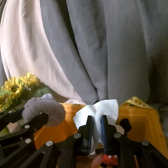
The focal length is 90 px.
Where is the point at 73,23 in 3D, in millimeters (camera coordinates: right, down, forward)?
(-38, -181, 227)

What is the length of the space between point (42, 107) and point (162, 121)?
1.165 feet

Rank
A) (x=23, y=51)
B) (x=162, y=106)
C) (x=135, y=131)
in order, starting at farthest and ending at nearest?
(x=23, y=51) → (x=162, y=106) → (x=135, y=131)

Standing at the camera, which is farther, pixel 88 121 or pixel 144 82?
pixel 144 82

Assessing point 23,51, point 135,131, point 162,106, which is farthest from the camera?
point 23,51

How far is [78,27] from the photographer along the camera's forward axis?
227 millimetres

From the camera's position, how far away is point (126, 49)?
0.607 feet

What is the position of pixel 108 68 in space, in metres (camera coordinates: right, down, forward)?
(0.066, -0.045, 0.244)

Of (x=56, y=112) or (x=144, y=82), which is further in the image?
(x=144, y=82)

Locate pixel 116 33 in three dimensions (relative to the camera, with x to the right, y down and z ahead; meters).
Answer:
(0.068, -0.120, 0.179)

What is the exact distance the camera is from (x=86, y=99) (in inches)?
13.54

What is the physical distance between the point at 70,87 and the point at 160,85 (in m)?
0.374

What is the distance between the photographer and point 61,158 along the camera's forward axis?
0.045m

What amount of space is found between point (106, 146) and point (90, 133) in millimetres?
22

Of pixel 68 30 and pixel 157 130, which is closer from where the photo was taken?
pixel 157 130

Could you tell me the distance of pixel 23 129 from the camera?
0.089m

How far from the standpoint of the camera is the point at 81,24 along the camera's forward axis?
0.220 m

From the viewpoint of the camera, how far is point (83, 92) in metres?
0.330

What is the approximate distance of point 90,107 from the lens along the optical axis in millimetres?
133

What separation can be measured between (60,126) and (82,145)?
233 millimetres

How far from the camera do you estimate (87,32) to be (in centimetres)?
23.1

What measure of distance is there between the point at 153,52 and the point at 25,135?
1.112 ft

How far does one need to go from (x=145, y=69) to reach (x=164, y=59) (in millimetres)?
70
